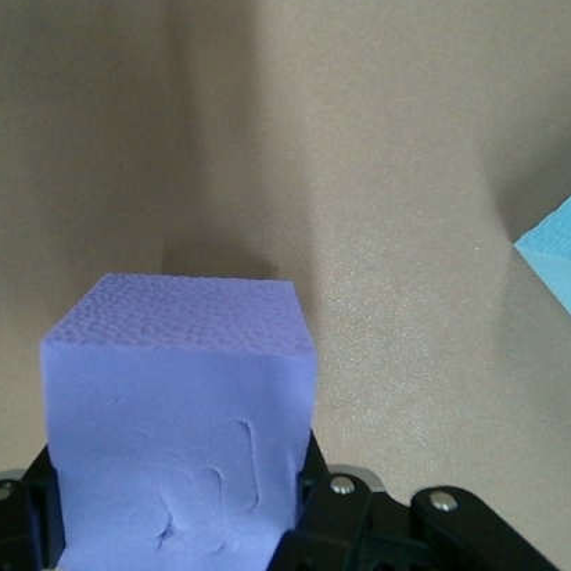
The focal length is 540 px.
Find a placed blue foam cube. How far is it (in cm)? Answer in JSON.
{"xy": [179, 380], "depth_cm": 11.0}
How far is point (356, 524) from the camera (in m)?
0.10
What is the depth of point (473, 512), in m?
0.10
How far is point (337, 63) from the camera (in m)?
0.17
